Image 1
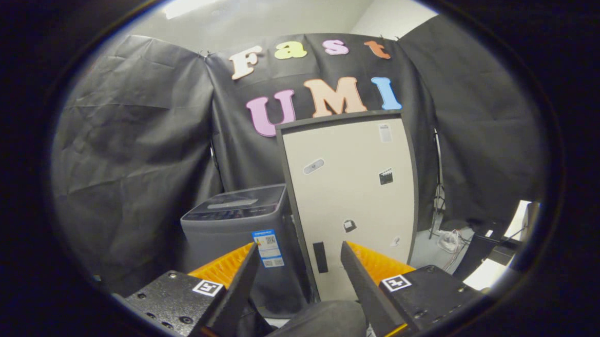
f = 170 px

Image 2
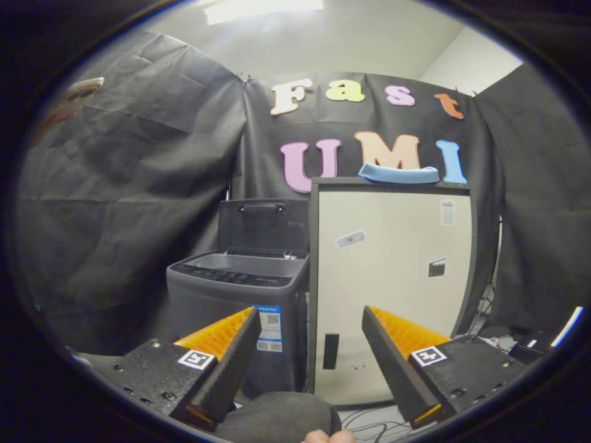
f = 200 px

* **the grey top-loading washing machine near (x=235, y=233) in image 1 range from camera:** 37.0 cm
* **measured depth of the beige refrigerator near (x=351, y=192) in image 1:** 40.3 cm
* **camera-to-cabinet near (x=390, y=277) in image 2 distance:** 35.5 cm
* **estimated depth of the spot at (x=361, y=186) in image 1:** 40.1 cm
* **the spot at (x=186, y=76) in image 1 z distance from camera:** 70.6 cm
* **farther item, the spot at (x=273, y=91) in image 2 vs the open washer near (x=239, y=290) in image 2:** the spot at (x=273, y=91) in image 2
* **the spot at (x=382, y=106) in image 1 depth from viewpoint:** 82.9 cm
